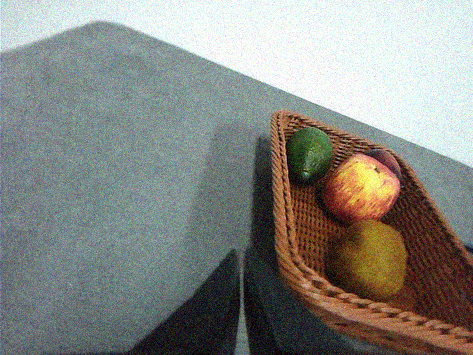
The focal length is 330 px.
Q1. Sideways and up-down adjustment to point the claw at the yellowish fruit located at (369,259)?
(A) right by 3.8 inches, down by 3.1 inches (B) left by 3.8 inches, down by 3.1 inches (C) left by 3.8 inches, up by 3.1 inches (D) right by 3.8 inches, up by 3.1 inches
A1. A

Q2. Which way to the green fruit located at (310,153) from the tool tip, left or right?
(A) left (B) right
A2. B

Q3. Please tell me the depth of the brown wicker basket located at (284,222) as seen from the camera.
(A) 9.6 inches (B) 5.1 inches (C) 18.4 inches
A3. A

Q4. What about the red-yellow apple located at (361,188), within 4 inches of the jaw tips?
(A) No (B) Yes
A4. A

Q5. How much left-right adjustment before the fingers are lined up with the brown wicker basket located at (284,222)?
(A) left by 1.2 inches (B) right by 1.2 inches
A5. B

